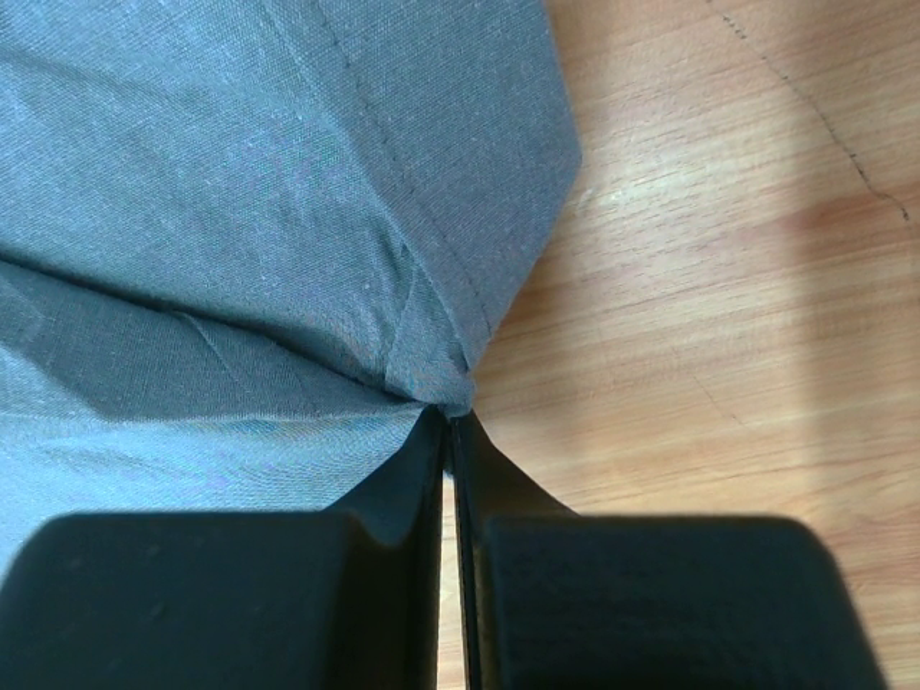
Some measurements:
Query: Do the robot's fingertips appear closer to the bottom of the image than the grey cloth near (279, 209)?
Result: yes
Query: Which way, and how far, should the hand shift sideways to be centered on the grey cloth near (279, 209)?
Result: 3.9 centimetres to the left
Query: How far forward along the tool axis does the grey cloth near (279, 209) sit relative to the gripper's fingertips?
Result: 2.5 centimetres
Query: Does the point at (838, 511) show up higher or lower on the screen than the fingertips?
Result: lower
